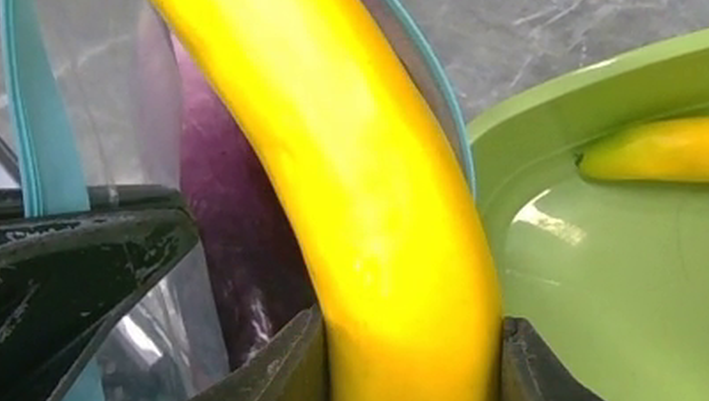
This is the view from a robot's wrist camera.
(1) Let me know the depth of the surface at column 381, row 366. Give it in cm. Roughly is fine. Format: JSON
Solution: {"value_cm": 13}
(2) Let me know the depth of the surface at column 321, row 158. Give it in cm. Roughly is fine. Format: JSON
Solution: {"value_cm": 13}
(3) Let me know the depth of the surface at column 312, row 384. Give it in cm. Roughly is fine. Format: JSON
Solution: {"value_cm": 12}
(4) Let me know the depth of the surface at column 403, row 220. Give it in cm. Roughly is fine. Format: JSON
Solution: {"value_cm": 13}
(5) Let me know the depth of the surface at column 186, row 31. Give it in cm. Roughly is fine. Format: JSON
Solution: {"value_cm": 14}
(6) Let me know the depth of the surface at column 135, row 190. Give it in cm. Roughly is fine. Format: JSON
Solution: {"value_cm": 18}
